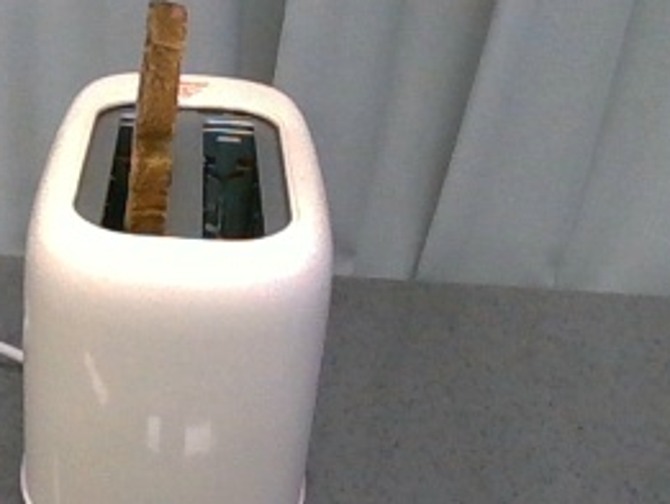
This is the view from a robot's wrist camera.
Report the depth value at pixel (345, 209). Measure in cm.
~72.5 centimetres
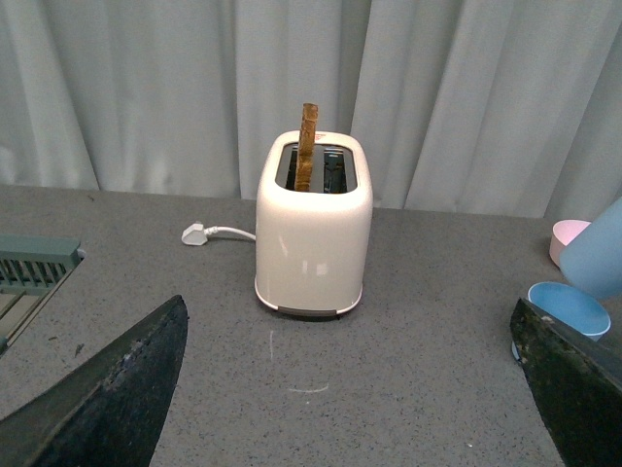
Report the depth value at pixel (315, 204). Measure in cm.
~39.2 centimetres
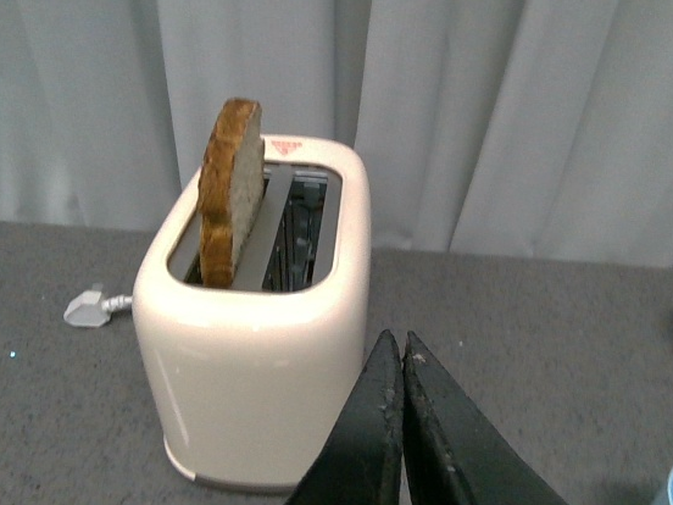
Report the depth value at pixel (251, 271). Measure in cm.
~26.2 centimetres
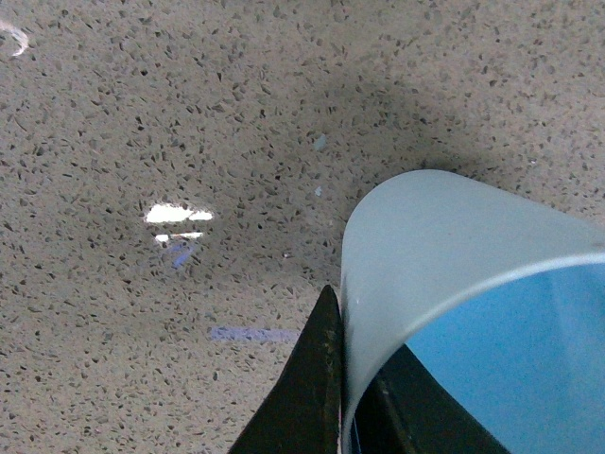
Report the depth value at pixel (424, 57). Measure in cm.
~13.1 centimetres
